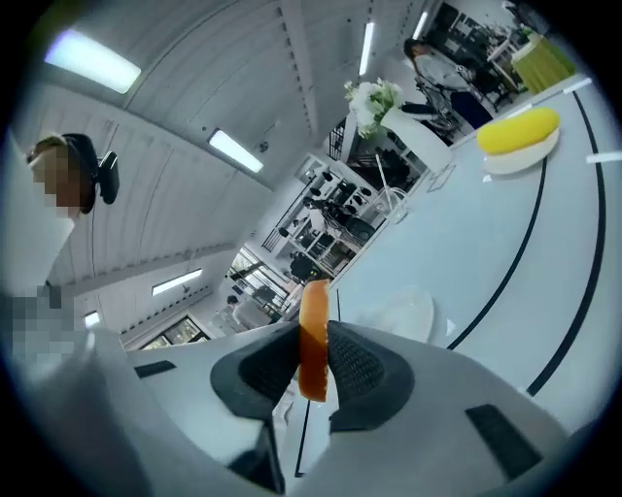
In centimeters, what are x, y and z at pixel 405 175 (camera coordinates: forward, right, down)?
(289.9, 216.3, -177.6)

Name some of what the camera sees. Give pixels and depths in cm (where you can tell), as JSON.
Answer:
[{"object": "plate", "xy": [403, 313], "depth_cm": 17.5}, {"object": "yellow food", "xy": [517, 131]}, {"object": "bread", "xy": [314, 309]}]

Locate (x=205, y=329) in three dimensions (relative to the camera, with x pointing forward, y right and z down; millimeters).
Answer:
(3211, -2996, 2195)

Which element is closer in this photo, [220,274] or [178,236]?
[178,236]

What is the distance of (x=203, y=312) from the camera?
3497 mm

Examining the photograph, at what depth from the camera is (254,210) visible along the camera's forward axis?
12.380ft

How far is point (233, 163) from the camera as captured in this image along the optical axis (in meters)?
2.000

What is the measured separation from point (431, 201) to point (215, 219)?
3379mm

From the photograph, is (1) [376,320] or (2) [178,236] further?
(2) [178,236]

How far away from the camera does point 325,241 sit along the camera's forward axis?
139.17 inches

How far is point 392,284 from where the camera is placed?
0.247 m

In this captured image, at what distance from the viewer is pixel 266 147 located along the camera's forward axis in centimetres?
195.5

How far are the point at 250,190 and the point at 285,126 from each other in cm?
155.4

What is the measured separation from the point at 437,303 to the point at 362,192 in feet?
10.471

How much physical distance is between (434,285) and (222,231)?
383.7 cm

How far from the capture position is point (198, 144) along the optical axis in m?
1.329

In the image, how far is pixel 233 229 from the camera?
3.537 meters

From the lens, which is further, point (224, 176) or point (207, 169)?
point (224, 176)
